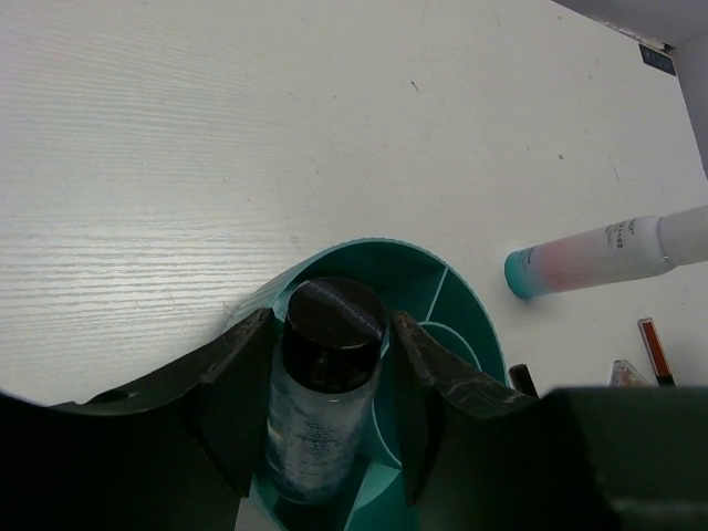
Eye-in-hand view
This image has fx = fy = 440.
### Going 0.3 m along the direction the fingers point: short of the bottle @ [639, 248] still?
no

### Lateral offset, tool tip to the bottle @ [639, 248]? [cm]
Roughly 20.9 cm right for the bottle @ [639, 248].

